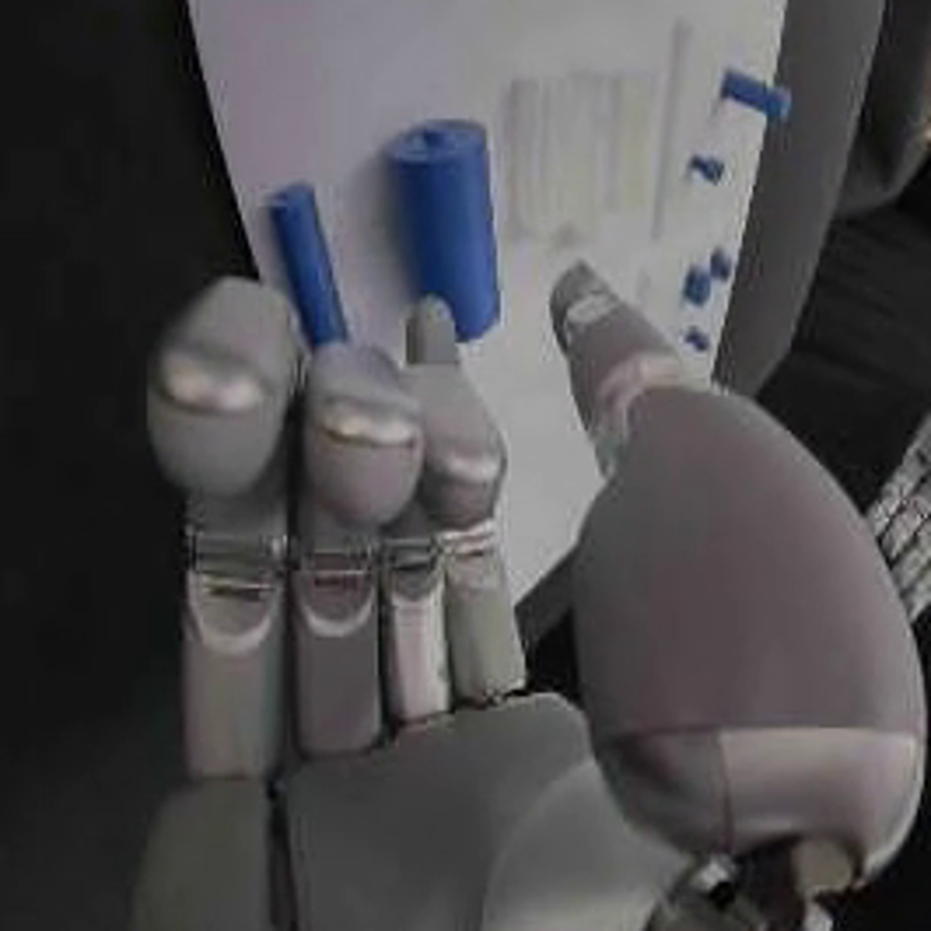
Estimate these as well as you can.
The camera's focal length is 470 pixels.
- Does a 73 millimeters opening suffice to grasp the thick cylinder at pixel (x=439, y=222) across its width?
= yes
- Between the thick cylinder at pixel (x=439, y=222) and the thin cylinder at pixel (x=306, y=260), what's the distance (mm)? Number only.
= 42
